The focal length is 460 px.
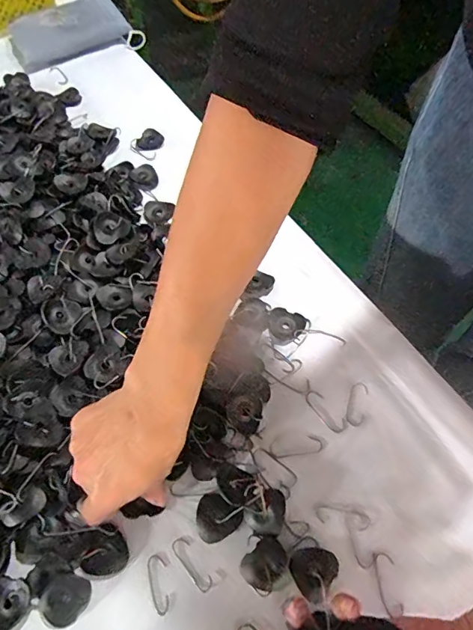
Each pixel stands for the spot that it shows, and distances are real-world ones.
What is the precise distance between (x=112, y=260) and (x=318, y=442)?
268 mm

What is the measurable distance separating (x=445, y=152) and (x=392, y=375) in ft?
0.713

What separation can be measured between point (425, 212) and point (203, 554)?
39.4cm

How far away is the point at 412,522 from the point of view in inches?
14.32

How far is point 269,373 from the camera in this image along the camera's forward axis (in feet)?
1.419

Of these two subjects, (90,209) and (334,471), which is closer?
(334,471)

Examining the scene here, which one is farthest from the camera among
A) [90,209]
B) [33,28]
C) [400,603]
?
[33,28]

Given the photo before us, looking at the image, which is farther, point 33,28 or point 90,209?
point 33,28

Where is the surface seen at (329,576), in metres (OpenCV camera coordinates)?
(0.070, 0.196, 0.344)

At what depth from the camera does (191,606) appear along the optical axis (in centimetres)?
34.2

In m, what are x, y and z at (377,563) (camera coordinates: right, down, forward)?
(0.108, 0.189, 0.350)

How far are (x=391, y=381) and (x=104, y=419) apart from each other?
257mm

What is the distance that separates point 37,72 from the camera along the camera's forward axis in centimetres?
66.9

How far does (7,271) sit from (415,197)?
0.433 m

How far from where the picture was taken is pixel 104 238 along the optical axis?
47.6cm

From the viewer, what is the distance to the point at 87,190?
519 millimetres

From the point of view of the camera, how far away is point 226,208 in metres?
0.276

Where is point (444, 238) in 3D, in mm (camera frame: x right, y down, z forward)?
(221, -81, 488)

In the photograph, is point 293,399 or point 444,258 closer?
point 293,399

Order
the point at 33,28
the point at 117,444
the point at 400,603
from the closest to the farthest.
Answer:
the point at 117,444
the point at 400,603
the point at 33,28

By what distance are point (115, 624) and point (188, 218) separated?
11.70 inches

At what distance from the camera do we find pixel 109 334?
41.9cm

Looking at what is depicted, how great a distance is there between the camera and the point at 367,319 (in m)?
0.453
